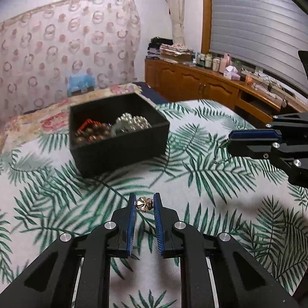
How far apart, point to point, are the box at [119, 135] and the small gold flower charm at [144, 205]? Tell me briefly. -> It's about 0.082 m.
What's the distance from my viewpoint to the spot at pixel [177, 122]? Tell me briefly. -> 0.296 m.
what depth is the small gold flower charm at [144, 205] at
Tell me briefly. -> 0.123 m, roughly.
